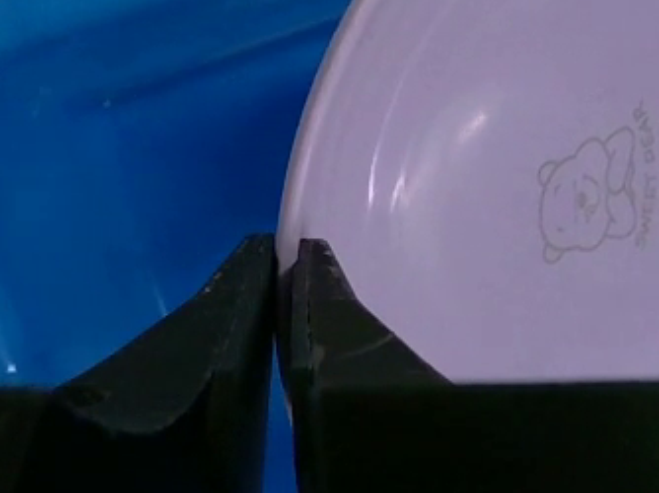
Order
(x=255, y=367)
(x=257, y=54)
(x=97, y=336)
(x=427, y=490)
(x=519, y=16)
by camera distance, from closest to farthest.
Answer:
(x=427, y=490), (x=255, y=367), (x=519, y=16), (x=97, y=336), (x=257, y=54)

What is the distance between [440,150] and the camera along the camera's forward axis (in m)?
0.161

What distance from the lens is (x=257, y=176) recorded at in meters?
0.338

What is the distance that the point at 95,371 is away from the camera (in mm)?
85

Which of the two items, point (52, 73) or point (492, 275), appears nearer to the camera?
point (492, 275)

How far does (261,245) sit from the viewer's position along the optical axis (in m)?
0.136

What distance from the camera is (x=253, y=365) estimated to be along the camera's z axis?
106mm

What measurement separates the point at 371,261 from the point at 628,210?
6.6 centimetres

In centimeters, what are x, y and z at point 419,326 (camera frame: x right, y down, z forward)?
(2.0, 1.7, 17.1)

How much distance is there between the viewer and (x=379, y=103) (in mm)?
151

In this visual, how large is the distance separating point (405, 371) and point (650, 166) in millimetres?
122

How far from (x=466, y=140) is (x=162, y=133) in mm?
194

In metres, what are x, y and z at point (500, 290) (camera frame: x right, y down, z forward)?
(0.039, 0.010, 0.177)

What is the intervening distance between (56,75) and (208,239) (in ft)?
0.382

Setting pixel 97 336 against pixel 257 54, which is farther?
pixel 257 54

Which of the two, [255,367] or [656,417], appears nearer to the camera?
[656,417]

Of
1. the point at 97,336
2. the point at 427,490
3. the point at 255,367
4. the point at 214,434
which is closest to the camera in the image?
the point at 427,490

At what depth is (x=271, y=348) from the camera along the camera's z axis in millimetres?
136

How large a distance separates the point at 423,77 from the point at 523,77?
2.4 cm

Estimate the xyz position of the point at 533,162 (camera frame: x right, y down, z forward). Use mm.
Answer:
(45, -19, 169)

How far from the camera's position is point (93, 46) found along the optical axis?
22.5cm

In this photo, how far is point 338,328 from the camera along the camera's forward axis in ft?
0.320

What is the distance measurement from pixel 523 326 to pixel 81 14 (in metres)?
0.137
